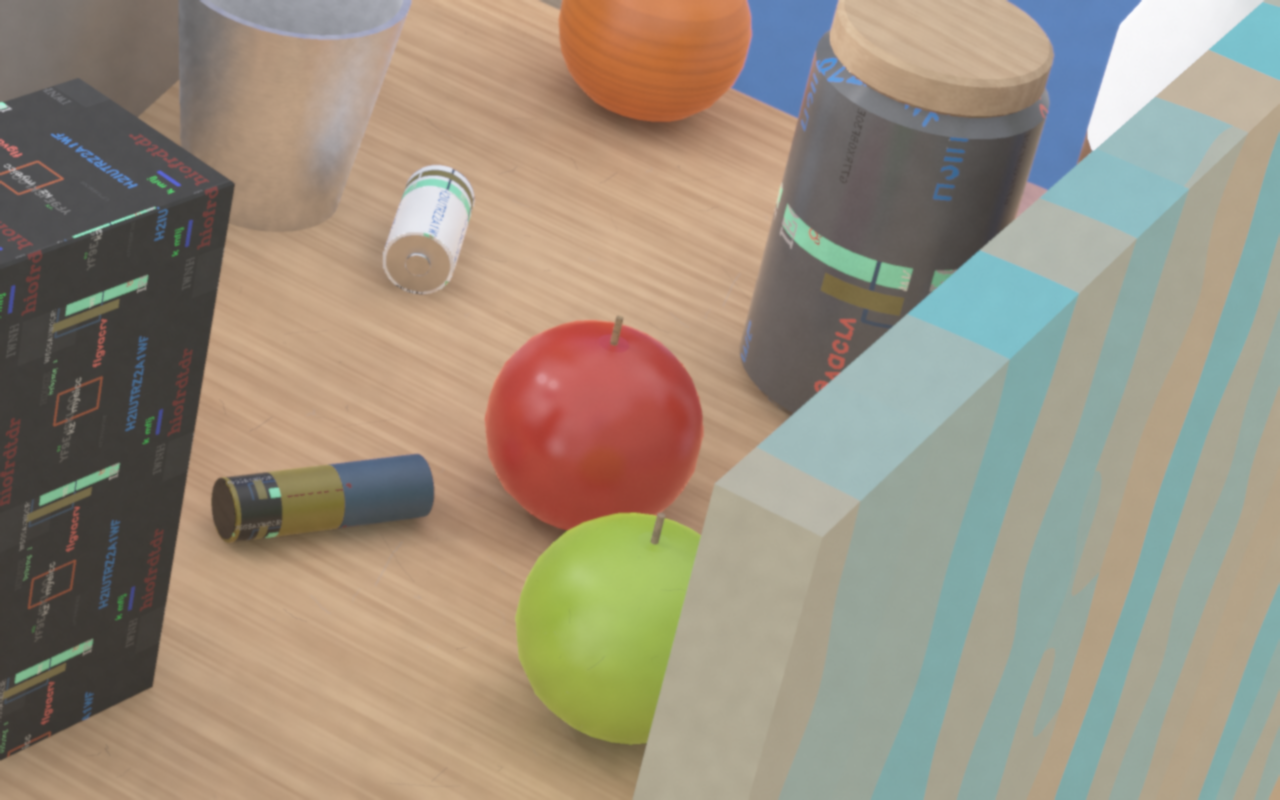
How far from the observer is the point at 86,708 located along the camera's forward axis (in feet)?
3.567

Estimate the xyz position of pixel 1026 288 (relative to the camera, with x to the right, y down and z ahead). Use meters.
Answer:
(0.070, -0.020, 0.664)

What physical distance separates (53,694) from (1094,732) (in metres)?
0.344

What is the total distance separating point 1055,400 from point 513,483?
1.724ft

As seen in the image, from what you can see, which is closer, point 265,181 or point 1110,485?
point 1110,485

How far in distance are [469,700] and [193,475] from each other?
0.440 ft

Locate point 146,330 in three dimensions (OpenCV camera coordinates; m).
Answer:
(-0.136, -0.019, 1.015)

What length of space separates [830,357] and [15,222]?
0.386 metres

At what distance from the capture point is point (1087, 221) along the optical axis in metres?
0.690

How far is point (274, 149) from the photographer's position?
131.2cm

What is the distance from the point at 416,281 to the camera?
1.319 metres

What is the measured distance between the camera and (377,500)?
118.8cm

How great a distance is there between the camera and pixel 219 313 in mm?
1286

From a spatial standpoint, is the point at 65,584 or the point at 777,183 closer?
the point at 65,584

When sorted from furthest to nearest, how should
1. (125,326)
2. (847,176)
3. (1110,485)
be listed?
(847,176), (125,326), (1110,485)

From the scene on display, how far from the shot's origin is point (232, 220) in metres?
1.335

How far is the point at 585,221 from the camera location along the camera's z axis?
1.389 m
